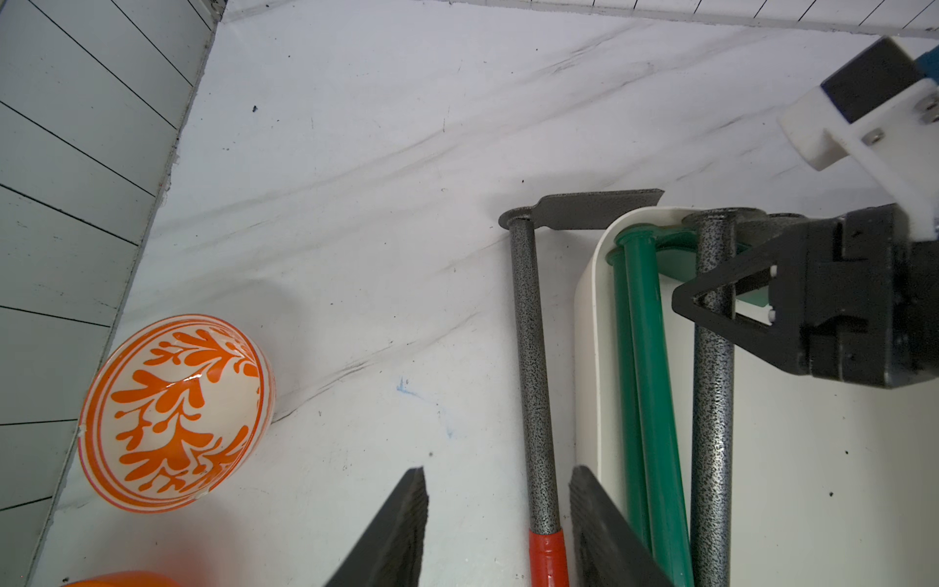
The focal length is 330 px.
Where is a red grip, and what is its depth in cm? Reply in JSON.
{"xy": [546, 547], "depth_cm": 23.0}
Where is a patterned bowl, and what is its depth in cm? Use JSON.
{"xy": [177, 410], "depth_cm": 24.2}
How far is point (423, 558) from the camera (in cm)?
24.2
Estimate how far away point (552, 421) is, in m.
0.267
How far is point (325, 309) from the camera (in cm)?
28.6
